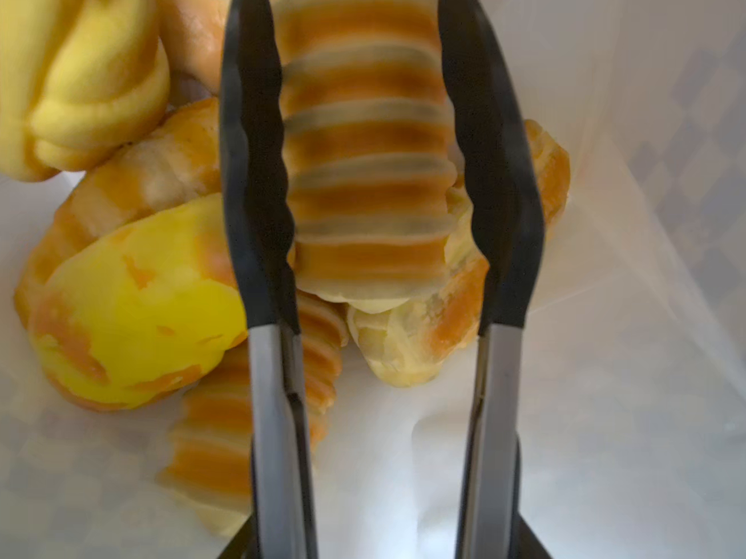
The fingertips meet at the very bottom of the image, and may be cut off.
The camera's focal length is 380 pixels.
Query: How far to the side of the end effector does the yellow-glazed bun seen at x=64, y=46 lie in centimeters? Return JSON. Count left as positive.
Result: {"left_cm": 10.1}
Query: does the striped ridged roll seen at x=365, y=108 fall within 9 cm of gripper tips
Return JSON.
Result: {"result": false}
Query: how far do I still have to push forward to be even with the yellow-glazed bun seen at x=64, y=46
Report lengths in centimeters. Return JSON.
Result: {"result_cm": 8.5}
